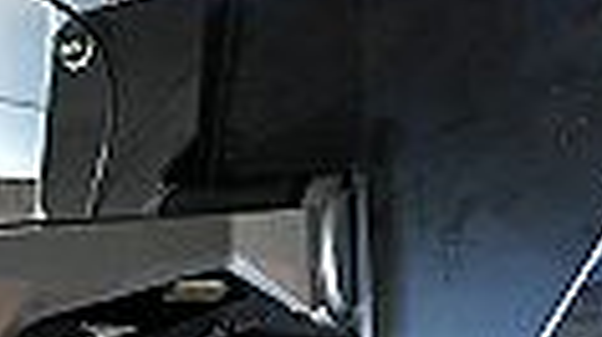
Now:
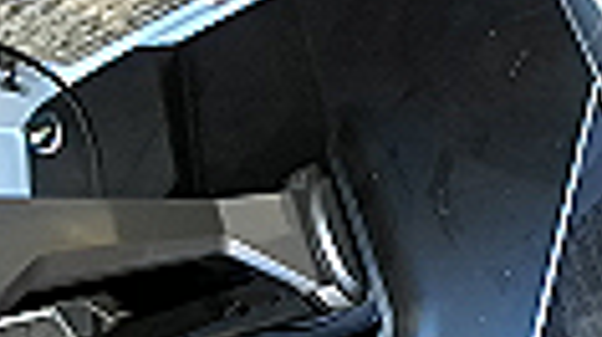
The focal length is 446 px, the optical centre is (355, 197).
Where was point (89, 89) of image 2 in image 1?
[127, 13]
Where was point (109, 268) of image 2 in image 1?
[109, 294]
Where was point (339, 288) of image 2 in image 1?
[328, 311]
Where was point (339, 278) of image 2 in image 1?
[329, 298]
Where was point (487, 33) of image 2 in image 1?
[551, 87]
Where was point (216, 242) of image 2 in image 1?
[222, 259]
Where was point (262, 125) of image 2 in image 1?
[296, 104]
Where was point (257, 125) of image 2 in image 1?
[291, 102]
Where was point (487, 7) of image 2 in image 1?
[560, 61]
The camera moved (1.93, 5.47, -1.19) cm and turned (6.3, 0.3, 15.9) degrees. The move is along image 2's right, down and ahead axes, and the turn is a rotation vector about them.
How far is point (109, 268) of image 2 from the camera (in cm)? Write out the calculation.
Match in image 1: (109, 294)
Lens distortion: small
Corrected for the turn = (109, 294) rotated by (-6.3, -0.3, -15.9) degrees = (141, 414)
Disparity in y = 414 − 268 = 146 px
Pixels from centre = 414 − 197 = 217 px
Depth = (focal length × move down − pixels from centre × move ahead) / disparity = (446 × 5.47 − 217 × (-1.19)) / 146 = (2439.62 − (-258.23)) / 146 = 2697.85 / 146 = 18.5 cm
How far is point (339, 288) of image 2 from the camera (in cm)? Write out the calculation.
Match in image 1: (328, 311)
Lens distortion: small
Corrected for the turn = (328, 311) rotated by (-6.3, -0.3, -15.9) degrees = (365, 368)
Disparity in y = 368 − 288 = 80 px
Pixels from centre = 368 − 197 = 171 px
Depth = (focal length × move down − pixels from centre × move ahead) / disparity = (446 × 5.47 − 171 × (-1.19)) / 80 = (2439.62 − (-203.49)) / 80 = 2643.11 / 80 = 33.0 cm
